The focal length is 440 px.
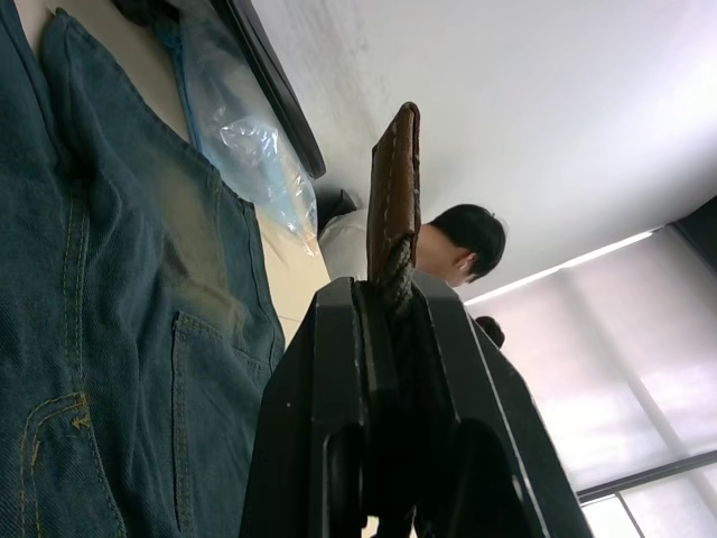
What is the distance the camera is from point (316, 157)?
2.050 ft

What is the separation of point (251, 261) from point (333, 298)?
447 millimetres

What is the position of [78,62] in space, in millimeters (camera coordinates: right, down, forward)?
(-212, -157, 333)

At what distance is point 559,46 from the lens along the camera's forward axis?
92.5 centimetres

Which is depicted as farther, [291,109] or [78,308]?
[291,109]

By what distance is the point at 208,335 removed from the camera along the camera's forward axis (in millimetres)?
338

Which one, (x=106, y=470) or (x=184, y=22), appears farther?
(x=184, y=22)

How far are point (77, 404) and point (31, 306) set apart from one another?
0.051 m

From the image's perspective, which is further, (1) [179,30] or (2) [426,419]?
(1) [179,30]

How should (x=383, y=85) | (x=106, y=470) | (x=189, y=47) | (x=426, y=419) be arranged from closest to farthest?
(x=426, y=419) < (x=106, y=470) < (x=189, y=47) < (x=383, y=85)

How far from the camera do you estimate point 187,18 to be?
51.6 centimetres

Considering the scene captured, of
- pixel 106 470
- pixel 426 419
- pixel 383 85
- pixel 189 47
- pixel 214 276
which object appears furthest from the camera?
pixel 383 85

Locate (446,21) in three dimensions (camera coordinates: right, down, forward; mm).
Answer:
(162, -449, 797)

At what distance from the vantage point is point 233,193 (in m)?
0.521

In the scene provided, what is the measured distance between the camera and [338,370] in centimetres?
6.2

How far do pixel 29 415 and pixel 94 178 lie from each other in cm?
13.5

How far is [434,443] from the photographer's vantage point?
5.9 cm

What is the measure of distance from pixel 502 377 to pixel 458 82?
3.199ft

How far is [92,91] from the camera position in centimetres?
33.9

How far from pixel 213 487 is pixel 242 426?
0.065 metres

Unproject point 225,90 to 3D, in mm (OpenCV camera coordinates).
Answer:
(-141, -191, 470)

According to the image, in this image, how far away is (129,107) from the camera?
15.07 inches

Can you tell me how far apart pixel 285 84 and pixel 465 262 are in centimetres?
68.9
